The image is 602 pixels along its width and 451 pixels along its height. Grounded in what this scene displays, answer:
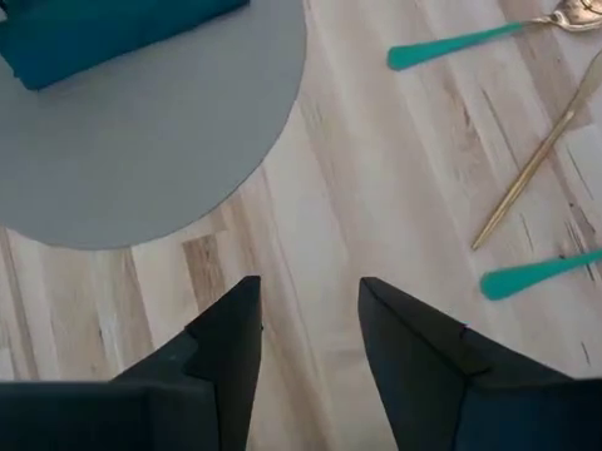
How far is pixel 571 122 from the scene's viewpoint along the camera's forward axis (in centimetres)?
34.0

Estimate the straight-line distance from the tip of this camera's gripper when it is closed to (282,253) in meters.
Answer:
0.23

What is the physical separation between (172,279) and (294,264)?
0.11 meters

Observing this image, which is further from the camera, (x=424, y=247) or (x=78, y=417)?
(x=424, y=247)

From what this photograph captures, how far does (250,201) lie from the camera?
349 millimetres

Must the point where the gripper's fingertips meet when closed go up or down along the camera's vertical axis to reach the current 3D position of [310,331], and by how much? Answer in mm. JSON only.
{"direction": "down", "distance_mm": 67}

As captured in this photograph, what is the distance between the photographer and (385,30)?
14.38 inches

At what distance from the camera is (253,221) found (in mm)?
346

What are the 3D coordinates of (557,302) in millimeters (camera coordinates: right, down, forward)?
(195, 59, 319)

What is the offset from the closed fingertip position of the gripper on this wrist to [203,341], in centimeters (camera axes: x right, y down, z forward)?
(-2.0, 0.0, -4.3)

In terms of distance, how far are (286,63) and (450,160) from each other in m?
0.17

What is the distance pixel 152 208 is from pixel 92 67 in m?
0.16

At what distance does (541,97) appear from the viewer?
0.35m

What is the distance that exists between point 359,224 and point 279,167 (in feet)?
0.28

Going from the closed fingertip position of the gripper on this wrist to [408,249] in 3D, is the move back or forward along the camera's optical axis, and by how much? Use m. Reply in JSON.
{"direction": "forward", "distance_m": 0.224}

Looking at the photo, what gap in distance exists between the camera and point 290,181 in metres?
0.35

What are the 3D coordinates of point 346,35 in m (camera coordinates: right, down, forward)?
(0.041, -0.171, 0.367)

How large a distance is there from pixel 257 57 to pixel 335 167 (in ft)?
0.42

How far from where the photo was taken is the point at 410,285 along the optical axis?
32.9cm

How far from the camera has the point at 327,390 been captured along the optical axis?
1.049 ft

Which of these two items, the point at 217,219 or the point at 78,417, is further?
the point at 217,219

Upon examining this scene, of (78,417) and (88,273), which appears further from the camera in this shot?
(88,273)

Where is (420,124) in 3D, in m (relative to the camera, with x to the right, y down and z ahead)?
(0.101, -0.085, 0.349)

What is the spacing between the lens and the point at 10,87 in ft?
1.26

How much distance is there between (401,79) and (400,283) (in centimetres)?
17.6
